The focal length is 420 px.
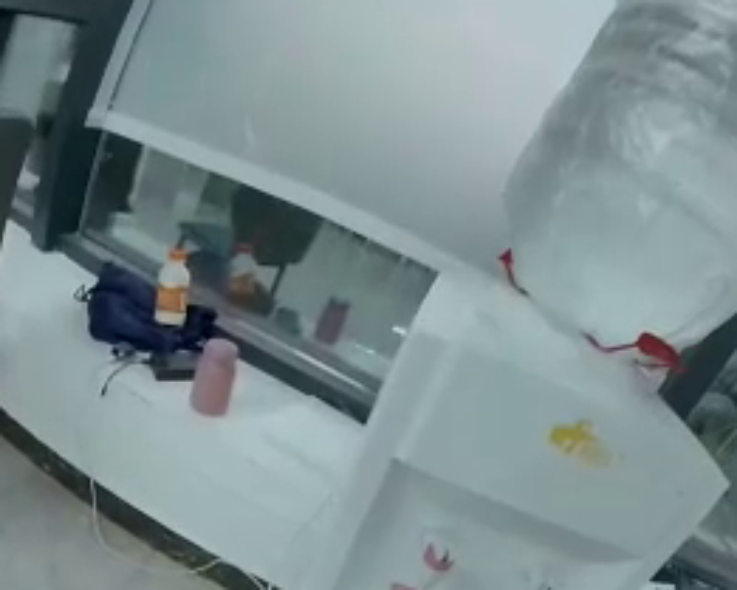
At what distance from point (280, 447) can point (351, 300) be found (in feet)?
1.435

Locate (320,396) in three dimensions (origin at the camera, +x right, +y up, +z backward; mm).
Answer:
(-122, -241, -1047)

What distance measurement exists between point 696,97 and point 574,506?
32.5 cm

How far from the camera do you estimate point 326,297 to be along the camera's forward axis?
1.168 meters

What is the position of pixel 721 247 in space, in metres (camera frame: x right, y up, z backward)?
(0.263, 0.054, -0.263)

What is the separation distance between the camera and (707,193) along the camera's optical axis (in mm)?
254

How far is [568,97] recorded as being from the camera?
13.04 inches

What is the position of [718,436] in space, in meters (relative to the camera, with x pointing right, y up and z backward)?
(0.947, -0.349, -0.861)

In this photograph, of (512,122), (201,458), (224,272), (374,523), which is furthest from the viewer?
(224,272)

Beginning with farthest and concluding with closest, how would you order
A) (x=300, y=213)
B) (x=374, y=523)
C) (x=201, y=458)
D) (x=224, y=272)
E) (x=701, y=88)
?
(x=224, y=272) > (x=300, y=213) > (x=201, y=458) > (x=374, y=523) > (x=701, y=88)

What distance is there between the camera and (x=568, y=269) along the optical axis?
12.51 inches

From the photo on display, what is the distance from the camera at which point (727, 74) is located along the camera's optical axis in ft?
0.770

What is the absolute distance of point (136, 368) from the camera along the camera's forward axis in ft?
2.994

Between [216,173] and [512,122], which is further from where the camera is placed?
[216,173]

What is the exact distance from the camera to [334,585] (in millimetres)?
341

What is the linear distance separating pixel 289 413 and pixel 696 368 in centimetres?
90.3

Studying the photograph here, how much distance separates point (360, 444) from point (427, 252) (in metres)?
0.720

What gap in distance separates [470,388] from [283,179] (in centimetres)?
91.6

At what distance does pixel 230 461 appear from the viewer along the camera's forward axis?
789mm

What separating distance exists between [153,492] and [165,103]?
97.2cm

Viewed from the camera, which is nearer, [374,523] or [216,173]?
[374,523]

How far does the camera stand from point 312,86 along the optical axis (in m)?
1.034

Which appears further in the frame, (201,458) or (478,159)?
(478,159)
